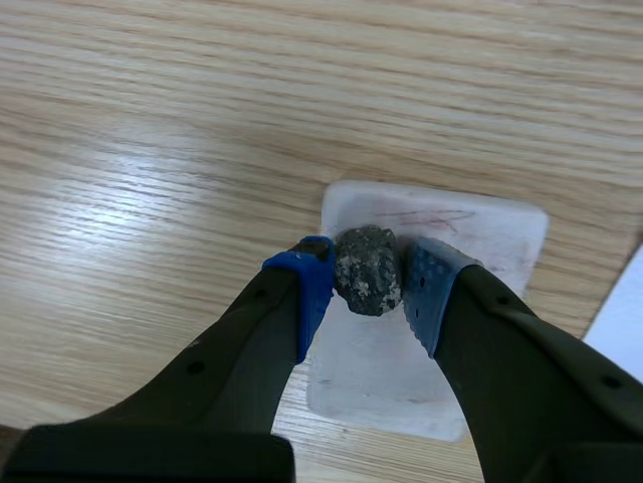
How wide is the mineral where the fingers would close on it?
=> 2.1 cm.
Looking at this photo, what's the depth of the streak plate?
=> 11.9 cm.
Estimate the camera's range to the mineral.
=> 12.7 cm.
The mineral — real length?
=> 3.1 cm.
